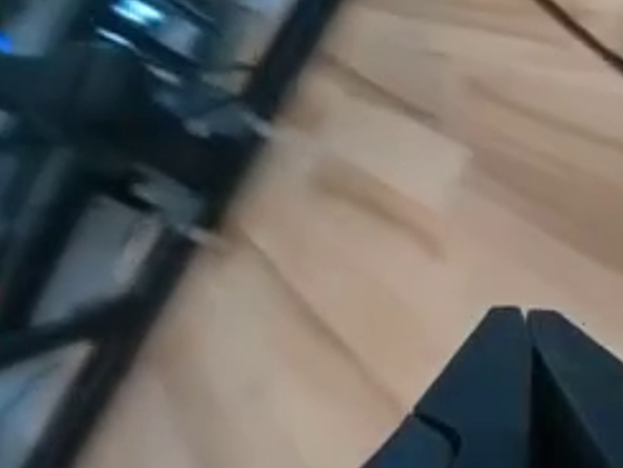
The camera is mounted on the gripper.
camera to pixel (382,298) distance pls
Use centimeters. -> The depth is 47.4cm.
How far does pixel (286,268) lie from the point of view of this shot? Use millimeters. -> It's 592mm away.
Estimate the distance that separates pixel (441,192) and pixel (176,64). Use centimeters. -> 37.7cm or so.
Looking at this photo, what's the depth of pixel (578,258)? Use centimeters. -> 35.6cm, roughly.
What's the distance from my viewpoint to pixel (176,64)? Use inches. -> Looks like 30.2in.
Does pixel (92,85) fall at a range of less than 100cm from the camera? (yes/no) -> Yes.
